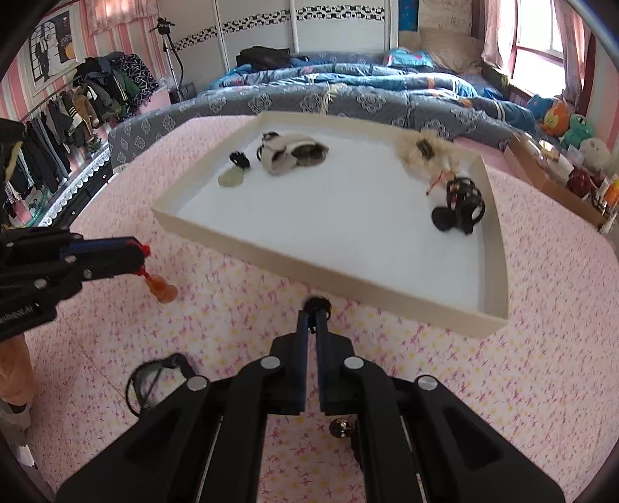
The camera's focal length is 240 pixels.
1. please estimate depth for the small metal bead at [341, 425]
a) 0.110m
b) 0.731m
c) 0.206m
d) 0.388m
a)
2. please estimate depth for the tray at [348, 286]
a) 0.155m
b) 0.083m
a)
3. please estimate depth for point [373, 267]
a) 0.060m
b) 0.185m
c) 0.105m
b)
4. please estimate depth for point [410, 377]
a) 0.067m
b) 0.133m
b)
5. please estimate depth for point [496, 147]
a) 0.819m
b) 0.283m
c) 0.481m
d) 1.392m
c)
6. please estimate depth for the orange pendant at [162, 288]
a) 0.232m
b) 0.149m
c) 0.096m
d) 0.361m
b)
